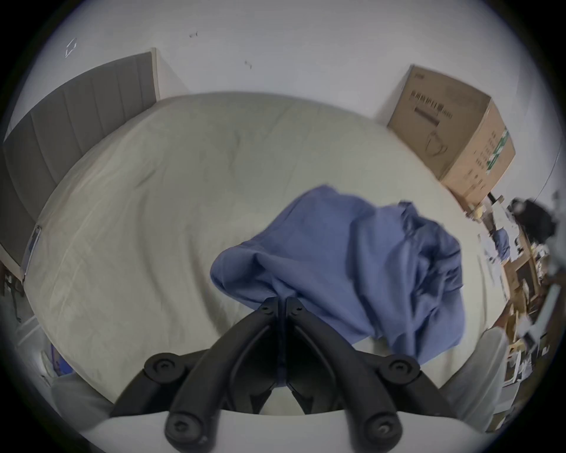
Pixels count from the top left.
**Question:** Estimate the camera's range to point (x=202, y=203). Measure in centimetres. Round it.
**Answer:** 22 cm

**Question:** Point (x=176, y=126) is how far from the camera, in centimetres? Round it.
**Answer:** 37 cm

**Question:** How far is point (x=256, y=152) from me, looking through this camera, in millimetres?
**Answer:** 320 mm

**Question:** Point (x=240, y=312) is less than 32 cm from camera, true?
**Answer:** Yes

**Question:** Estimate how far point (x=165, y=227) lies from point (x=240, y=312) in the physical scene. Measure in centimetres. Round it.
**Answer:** 15 cm

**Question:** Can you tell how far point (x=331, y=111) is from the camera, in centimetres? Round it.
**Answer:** 66 cm

